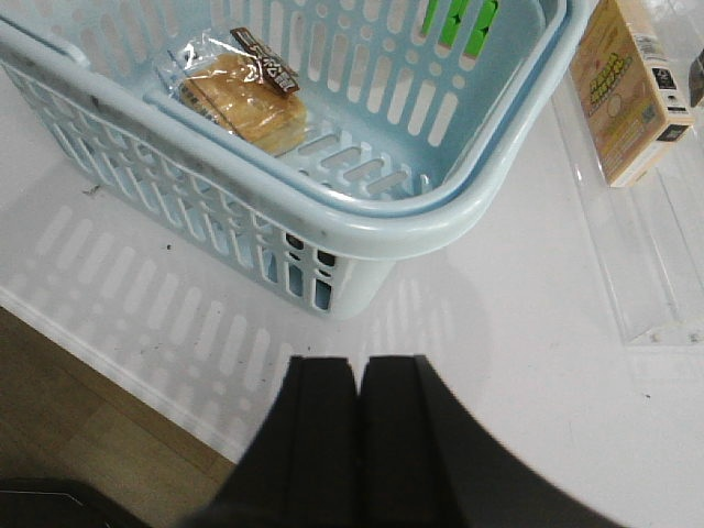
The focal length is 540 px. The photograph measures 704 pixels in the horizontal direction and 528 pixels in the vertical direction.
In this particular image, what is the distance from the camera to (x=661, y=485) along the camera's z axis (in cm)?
35.9

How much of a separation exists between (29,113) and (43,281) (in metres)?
0.15

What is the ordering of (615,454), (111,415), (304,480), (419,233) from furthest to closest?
(111,415)
(615,454)
(419,233)
(304,480)

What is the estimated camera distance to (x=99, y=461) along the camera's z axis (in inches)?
40.18

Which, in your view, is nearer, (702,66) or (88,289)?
(88,289)

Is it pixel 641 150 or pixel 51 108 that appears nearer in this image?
pixel 51 108

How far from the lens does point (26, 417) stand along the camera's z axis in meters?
1.04

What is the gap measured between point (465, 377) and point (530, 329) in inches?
2.55

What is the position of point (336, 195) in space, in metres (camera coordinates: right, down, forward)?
(-0.005, -0.022, 0.208)

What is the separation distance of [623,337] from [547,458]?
0.374 ft

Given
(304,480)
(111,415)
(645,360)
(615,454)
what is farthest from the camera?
(111,415)

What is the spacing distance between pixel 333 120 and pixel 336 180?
0.204ft

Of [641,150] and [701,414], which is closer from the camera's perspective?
[701,414]

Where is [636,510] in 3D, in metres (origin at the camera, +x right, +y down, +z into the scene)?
(0.185, 0.167, 0.350)

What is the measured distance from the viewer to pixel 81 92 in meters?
0.23

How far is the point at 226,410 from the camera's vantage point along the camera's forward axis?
0.35 meters

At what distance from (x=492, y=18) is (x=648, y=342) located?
0.855 ft

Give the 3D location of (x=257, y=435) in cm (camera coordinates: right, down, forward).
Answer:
(-1.4, 2.9, 8.7)

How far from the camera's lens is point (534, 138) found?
492 millimetres

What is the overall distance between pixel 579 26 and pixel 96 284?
0.34m

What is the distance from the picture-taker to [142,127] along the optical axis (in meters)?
0.22

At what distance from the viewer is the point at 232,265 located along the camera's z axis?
38.3 centimetres

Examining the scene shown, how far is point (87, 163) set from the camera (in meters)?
0.38
